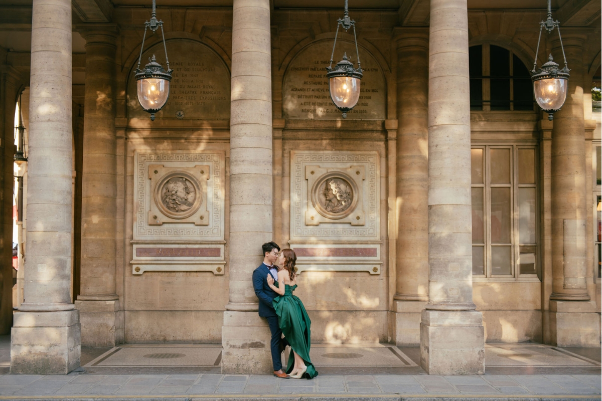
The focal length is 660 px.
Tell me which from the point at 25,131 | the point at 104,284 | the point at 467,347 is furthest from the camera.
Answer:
the point at 25,131

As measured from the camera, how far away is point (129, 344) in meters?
14.5

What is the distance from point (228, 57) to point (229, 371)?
24.3ft

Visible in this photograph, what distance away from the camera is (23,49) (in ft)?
58.1

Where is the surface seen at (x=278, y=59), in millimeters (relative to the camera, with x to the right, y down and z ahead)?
(-513, -3246, 15086)

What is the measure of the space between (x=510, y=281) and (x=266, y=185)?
274 inches

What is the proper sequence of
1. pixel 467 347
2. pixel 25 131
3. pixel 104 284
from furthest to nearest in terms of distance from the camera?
pixel 25 131, pixel 104 284, pixel 467 347

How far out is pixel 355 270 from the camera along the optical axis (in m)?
14.9

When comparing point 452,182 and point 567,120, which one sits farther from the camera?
point 567,120

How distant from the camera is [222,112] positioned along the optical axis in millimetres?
15117

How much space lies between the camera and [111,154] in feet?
48.3

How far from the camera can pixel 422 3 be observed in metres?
13.8

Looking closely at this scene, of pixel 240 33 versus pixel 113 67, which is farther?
pixel 113 67

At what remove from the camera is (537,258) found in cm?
1538

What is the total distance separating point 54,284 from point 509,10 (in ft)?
37.6

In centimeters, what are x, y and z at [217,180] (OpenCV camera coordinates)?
(-190, -45, 1495)

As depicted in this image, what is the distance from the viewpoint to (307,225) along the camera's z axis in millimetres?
14938

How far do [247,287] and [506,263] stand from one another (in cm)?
707

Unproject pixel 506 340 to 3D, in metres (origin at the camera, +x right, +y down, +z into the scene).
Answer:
(4.73, 3.21, 15.08)

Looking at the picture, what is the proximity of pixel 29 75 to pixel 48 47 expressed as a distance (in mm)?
7919

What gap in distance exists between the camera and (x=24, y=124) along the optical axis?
81.6 ft

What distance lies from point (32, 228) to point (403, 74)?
337 inches

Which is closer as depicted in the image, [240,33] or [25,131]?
[240,33]
